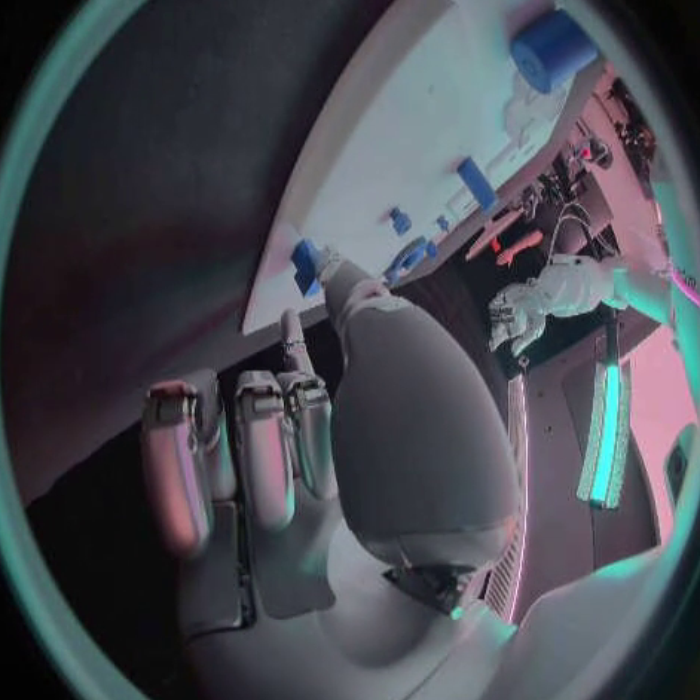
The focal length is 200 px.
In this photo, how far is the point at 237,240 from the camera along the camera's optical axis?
0.309 ft

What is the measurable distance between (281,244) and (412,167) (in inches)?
3.42

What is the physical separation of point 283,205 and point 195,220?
44mm

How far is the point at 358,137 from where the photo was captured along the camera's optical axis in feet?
0.208

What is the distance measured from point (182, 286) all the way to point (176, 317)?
1.01 inches

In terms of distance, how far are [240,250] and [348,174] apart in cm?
7.0

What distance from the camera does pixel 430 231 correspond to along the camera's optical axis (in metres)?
0.275

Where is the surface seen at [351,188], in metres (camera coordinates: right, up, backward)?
(0.001, 0.066, -0.089)

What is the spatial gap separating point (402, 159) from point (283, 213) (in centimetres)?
6.8

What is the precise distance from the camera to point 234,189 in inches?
2.75

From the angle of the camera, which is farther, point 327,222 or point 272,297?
point 272,297

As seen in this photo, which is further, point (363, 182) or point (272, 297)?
point (272, 297)

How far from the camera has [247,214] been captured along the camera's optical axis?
86 millimetres

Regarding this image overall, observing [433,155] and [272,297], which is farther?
[272,297]

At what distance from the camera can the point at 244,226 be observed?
0.091m

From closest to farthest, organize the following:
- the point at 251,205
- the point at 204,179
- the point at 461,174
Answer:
the point at 204,179 < the point at 251,205 < the point at 461,174

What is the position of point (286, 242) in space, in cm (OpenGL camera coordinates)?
(-3.8, 5.2, -11.1)

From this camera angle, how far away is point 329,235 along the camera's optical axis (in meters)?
0.113

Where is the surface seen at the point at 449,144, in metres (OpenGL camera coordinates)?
(0.063, 0.104, -0.092)

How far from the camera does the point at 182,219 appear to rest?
0.202 ft

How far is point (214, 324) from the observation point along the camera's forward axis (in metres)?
0.140

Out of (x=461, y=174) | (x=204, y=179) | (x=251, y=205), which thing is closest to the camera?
(x=204, y=179)
